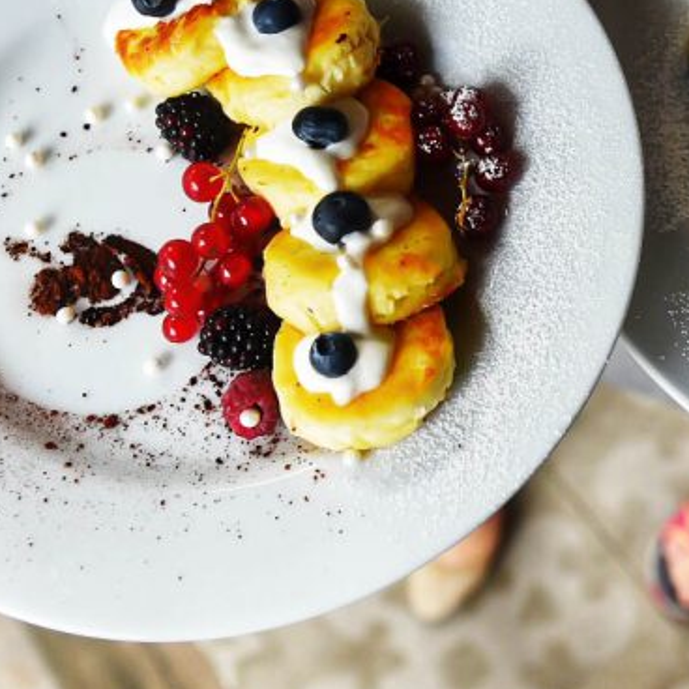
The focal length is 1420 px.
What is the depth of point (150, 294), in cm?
49.8
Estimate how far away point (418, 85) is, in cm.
51.2
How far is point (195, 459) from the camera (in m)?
0.478
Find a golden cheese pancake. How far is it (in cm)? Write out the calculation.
Location: (384, 274)
Edges: (264, 291), (461, 259)
Apparent span = sqrt((461 - 264)^2 + (291 - 259)^2) = 200 px
True span: about 6.7 cm
Depth = focal length * true span / apparent span = 1420 * 6.7 / 200 = 47.6 cm
